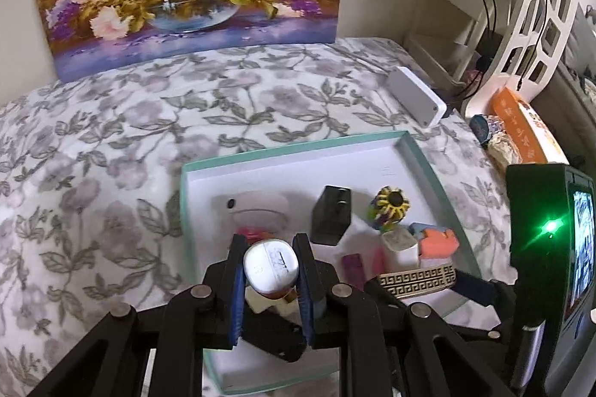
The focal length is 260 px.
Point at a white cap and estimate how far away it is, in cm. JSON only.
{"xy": [271, 265], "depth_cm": 9.4}
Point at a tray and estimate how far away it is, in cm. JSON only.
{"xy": [366, 163], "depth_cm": 32.1}
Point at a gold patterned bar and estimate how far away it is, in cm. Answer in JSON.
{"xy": [416, 282], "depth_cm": 16.1}
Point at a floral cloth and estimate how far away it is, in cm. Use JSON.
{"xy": [55, 213], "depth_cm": 26.1}
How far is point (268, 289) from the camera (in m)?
0.09
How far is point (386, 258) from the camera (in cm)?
22.1
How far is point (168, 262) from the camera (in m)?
0.24
